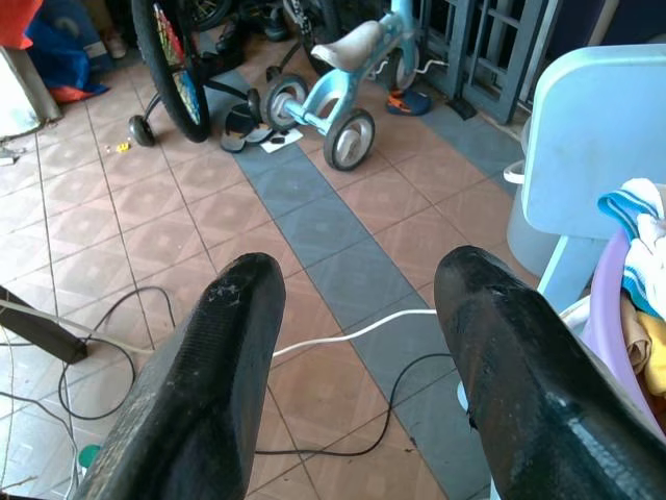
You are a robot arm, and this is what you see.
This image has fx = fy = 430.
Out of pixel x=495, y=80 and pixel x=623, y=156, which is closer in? Pixel x=623, y=156.
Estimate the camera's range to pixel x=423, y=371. 0.872 m.
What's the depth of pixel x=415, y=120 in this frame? 1.294 m.
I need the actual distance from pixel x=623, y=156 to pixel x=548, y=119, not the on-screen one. 0.078 m.
